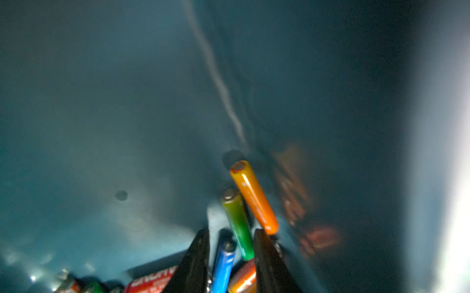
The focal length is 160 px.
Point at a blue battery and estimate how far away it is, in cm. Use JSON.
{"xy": [223, 266], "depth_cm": 9.6}
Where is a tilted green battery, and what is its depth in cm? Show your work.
Location: (238, 226)
Endpoints: (228, 189), (253, 257)
Size in pixels = sqrt((253 - 228)**2 + (257 - 189)**2) = 72 px
Physical size ~ 4.1 cm
Depth = focal length * physical size / size in pixels = 160 * 4.1 / 72 = 9.1 cm
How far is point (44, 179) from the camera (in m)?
0.075
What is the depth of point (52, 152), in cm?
7.1
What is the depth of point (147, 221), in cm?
9.0
